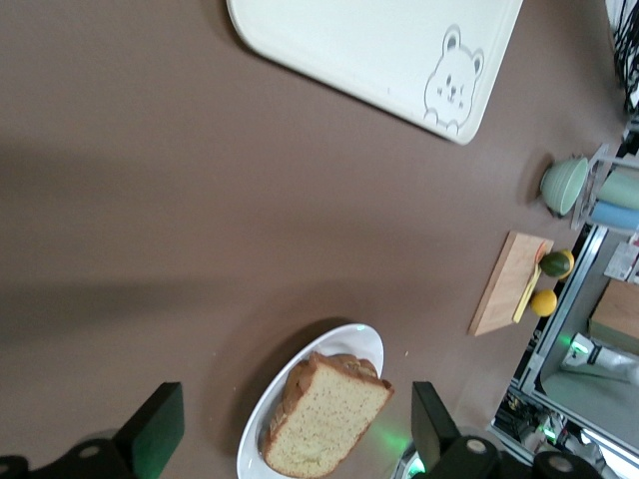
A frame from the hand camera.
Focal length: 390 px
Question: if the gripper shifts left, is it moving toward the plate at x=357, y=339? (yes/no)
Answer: no

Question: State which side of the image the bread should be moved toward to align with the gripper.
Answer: left

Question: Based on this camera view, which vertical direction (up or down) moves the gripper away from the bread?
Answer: up

